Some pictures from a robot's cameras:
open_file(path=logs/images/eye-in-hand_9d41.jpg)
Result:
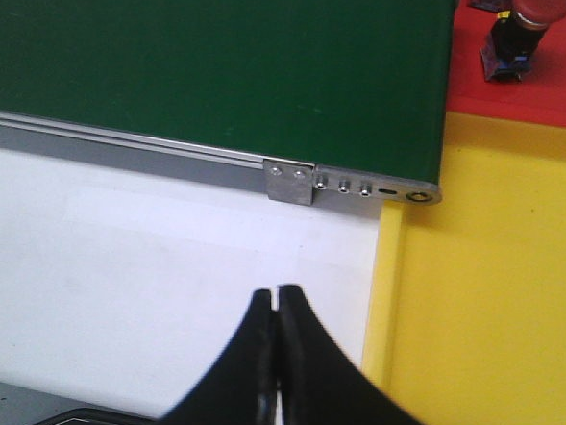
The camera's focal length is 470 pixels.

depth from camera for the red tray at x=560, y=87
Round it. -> The red tray at x=560, y=87 appears at a camera distance of 15 inches.
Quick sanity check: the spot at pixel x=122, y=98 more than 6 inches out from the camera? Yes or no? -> yes
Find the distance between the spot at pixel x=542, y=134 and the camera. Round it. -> The spot at pixel x=542, y=134 lies at roughly 13 inches from the camera.
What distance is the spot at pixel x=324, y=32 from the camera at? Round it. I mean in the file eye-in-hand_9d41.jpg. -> The spot at pixel x=324, y=32 sits 13 inches from the camera.
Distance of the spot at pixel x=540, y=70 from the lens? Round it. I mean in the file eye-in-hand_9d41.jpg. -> Looking through the camera, the spot at pixel x=540, y=70 is about 15 inches away.
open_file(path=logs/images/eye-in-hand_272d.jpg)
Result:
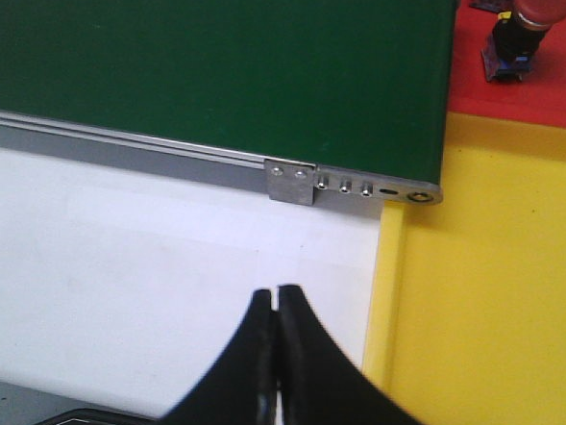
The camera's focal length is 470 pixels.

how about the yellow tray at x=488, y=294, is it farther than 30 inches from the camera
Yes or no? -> no
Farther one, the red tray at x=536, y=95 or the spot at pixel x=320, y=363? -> Given the red tray at x=536, y=95 and the spot at pixel x=320, y=363, the farther one from the lens is the red tray at x=536, y=95.
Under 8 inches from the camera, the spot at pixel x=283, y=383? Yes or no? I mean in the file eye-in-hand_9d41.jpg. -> yes
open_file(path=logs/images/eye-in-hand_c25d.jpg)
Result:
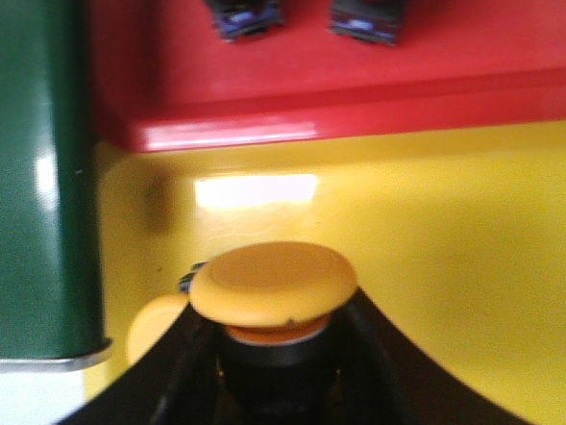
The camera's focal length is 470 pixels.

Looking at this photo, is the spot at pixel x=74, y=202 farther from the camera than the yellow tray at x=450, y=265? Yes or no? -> no
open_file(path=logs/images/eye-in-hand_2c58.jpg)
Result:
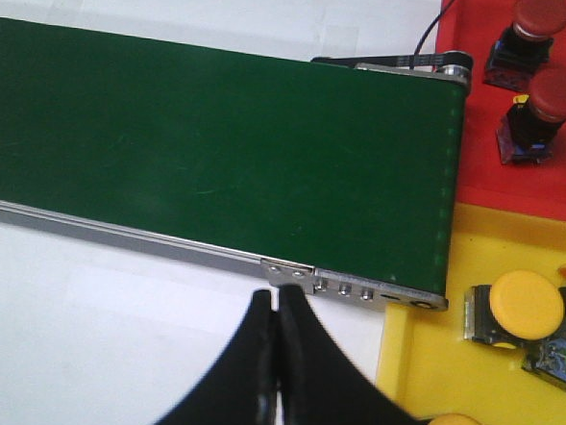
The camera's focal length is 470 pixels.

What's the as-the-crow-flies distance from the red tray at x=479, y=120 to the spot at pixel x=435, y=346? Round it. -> The direct distance between the red tray at x=479, y=120 and the spot at pixel x=435, y=346 works out to 7 inches.
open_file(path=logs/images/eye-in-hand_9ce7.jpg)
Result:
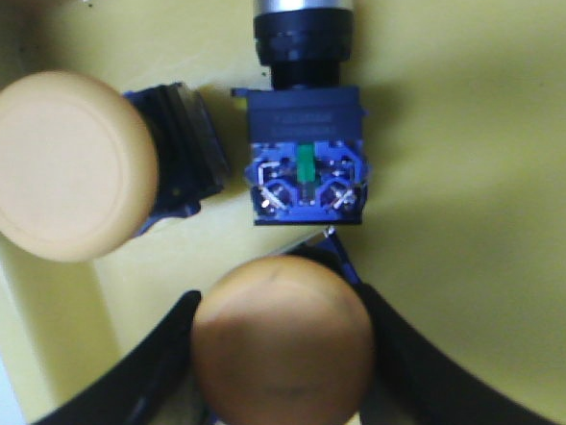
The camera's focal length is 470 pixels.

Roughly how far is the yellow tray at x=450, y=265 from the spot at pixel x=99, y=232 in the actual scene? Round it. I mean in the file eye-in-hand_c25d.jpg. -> The Euclidean distance from the yellow tray at x=450, y=265 to the spot at pixel x=99, y=232 measures 6 inches.
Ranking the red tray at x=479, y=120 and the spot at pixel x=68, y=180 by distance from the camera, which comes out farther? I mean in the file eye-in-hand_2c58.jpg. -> Checking the red tray at x=479, y=120 against the spot at pixel x=68, y=180, the farther from the camera turns out to be the red tray at x=479, y=120.
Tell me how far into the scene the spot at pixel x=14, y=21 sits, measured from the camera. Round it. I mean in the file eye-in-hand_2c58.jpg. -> Along the camera's viewing axis, the spot at pixel x=14, y=21 is 15 inches out.
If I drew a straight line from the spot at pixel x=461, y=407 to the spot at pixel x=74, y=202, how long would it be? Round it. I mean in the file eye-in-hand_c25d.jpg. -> The spot at pixel x=461, y=407 and the spot at pixel x=74, y=202 are 6 inches apart.
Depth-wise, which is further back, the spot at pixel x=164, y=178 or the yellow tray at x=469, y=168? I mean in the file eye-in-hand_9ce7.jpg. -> Of the spot at pixel x=164, y=178 and the yellow tray at x=469, y=168, the more distant from the viewpoint is the yellow tray at x=469, y=168.
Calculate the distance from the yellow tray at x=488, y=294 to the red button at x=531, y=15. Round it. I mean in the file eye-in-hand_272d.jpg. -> A string stretched from the yellow tray at x=488, y=294 to the red button at x=531, y=15 would measure 7 inches.
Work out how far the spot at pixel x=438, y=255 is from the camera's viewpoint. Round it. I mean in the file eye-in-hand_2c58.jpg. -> The estimated depth of the spot at pixel x=438, y=255 from the camera is 11 inches.
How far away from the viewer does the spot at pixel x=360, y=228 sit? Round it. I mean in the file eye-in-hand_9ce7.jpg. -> The camera sees the spot at pixel x=360, y=228 at a depth of 7 inches.
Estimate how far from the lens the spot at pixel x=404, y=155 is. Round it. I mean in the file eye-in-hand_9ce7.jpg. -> The scene depth at the spot at pixel x=404, y=155 is 6 inches.
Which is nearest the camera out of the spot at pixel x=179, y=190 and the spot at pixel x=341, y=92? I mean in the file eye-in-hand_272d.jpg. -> Between the spot at pixel x=179, y=190 and the spot at pixel x=341, y=92, the one that comes first in depth is the spot at pixel x=341, y=92.
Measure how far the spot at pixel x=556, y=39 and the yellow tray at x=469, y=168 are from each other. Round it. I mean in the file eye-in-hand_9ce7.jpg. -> As the crow flies, the spot at pixel x=556, y=39 to the yellow tray at x=469, y=168 is 2 inches.
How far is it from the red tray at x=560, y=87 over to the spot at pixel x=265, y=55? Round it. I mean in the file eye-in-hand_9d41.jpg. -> From the red tray at x=560, y=87 to the spot at pixel x=265, y=55 it is 9 inches.
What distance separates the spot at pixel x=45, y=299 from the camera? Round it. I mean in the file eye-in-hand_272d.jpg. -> The distance from the camera to the spot at pixel x=45, y=299 is 14 inches.
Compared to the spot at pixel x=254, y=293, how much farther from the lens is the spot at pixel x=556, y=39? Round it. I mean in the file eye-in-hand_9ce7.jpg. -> The distance from the camera to the spot at pixel x=556, y=39 minus the distance to the spot at pixel x=254, y=293 comes out to 2 inches.
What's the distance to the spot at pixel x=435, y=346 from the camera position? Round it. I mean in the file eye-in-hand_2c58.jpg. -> Relative to the camera, the spot at pixel x=435, y=346 sits at a depth of 13 inches.
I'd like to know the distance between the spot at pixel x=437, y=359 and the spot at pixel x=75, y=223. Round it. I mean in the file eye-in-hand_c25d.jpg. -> The spot at pixel x=437, y=359 and the spot at pixel x=75, y=223 are 7 inches apart.
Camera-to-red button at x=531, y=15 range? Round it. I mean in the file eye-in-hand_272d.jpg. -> Relative to the camera, the red button at x=531, y=15 sits at a depth of 12 inches.
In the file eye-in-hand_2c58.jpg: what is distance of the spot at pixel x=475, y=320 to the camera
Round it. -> From the lens, the spot at pixel x=475, y=320 is about 12 inches away.
